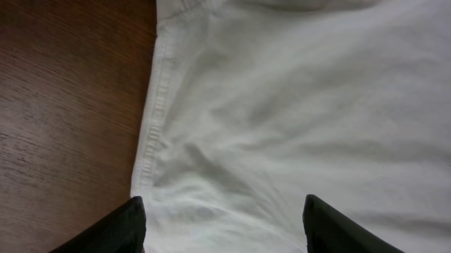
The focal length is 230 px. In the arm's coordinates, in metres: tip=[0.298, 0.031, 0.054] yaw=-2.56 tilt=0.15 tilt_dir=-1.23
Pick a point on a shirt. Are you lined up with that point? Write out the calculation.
Shirt: pixel (296, 105)
Going straight down, the gripper lands at: (221, 148)
Offset right in the picture ≈ 0.048 m
Offset up in the picture ≈ 0.029 m
Picture right, in the arm's axes = (cos(yaw), sin(yaw)) = (cos(-2.56), sin(-2.56)) = (-0.836, -0.549)
Picture up, in the arm's axes = (-sin(yaw), cos(yaw)) = (0.549, -0.836)
Move = offset right · picture right + offset up · picture up = 0.048 · (-0.836, -0.549) + 0.029 · (0.549, -0.836) = (-0.024, -0.051) m
New position = tip + move = (0.298, 0.031) + (-0.024, -0.051) = (0.274, -0.020) m
Distance to move = √((-0.024)² + (-0.051)²) = 0.056 m
Lined up (within 0.02 m)? 0.056 ≥ 0.02, so no
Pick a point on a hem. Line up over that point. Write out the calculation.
Hem: pixel (156, 112)
Going straight down, the gripper lands at: (221, 148)
Offset right in the picture ≈ -0.043 m
Offset up in the picture ≈ 0.024 m
Picture right, in the arm's axes = (cos(yaw), sin(yaw)) = (cos(-2.56), sin(-2.56)) = (-0.836, -0.549)
Picture up, in the arm's axes = (-sin(yaw), cos(yaw)) = (0.549, -0.836)
Move = offset right · picture right + offset up · picture up = -0.043 · (-0.836, -0.549) + 0.024 · (0.549, -0.836) = (0.049, 0.004) m
New position = tip + move = (0.298, 0.031) + (0.049, 0.004) = (0.347, 0.035) m
Distance to move = √(0.049² + 0.004²) = 0.049 m
Lined up to begin with (within 0.02 m)? 0.049 ≥ 0.02, so no
